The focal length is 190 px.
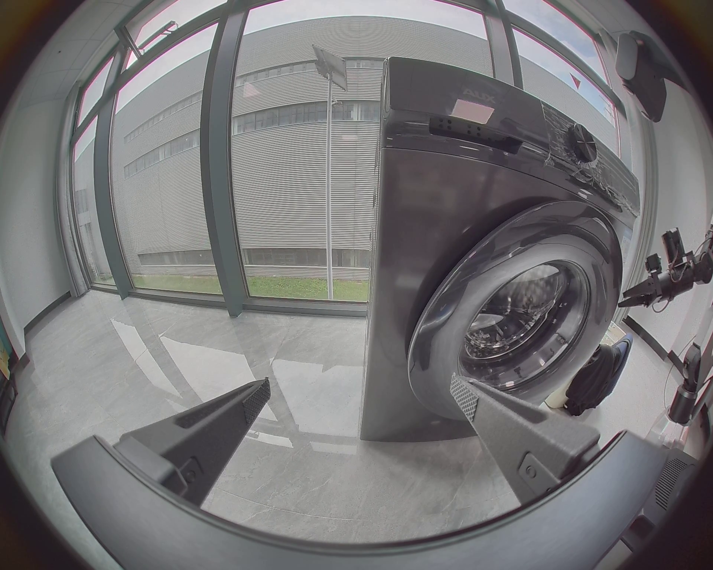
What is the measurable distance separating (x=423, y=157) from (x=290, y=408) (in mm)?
764

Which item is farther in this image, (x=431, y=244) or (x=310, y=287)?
(x=310, y=287)

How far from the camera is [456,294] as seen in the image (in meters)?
0.22

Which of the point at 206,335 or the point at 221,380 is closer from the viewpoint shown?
the point at 221,380

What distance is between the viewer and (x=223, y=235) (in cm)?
89.1

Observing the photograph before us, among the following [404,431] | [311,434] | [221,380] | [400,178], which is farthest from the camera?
[221,380]

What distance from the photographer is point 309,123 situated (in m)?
0.73

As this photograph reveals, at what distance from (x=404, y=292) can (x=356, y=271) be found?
805 mm

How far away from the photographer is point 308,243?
100.2 centimetres

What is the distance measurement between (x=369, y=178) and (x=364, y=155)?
11.1cm

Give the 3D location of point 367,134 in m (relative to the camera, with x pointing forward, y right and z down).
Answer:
(0.745, 0.053, -0.689)

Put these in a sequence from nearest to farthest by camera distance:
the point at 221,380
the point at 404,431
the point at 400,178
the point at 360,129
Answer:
the point at 400,178 < the point at 404,431 < the point at 221,380 < the point at 360,129

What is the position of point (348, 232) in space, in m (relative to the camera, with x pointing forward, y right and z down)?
(0.962, -0.037, -0.267)

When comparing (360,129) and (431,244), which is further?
(360,129)

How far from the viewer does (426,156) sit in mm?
180

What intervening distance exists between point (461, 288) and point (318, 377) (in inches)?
26.97

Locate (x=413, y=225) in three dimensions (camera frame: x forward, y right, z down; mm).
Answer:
(218, 68, -70)

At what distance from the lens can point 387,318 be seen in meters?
0.28

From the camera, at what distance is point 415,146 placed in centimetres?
17.7

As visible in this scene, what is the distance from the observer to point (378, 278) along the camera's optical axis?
9.96 inches

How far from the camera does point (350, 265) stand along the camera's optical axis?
1042mm

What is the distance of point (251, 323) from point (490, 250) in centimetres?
114.1

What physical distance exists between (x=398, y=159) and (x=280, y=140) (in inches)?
35.82
